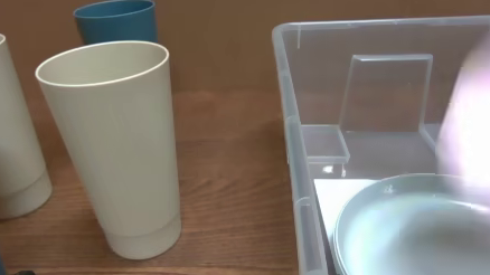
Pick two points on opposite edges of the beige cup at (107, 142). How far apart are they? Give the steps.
Physical size ≈ 17.4 cm
Edge pixels: (100, 44), (116, 253)
Size in pixels = √((116 − 100)² + (253 − 44)²) = 210 px
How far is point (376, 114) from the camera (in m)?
0.452
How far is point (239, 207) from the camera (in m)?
0.365
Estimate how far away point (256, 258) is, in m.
0.309
